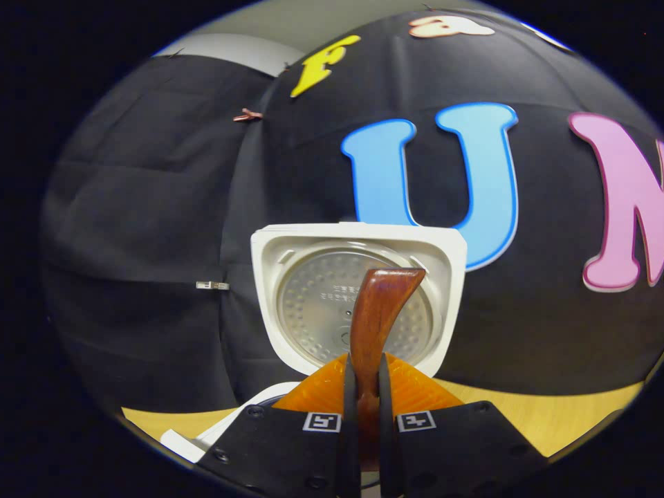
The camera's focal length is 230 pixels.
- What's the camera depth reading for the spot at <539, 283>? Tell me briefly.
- Maybe 7.7 in.
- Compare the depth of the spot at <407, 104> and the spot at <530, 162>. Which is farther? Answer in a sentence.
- The spot at <407, 104> lies farther out.
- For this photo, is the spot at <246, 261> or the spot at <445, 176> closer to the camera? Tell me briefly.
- Should be the spot at <445, 176>.
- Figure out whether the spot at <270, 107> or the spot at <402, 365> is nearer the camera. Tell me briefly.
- Looks like the spot at <402, 365>.
